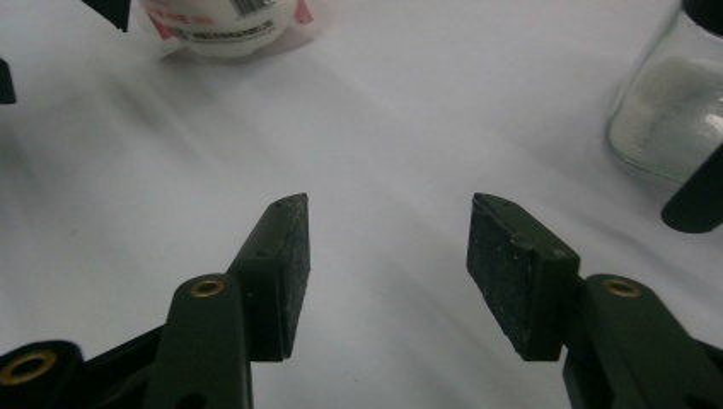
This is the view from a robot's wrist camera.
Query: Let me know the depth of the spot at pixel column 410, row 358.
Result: 5.5 in
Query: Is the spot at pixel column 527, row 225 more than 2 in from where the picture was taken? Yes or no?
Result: yes
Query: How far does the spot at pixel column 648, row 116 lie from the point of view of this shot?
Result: 6.9 in
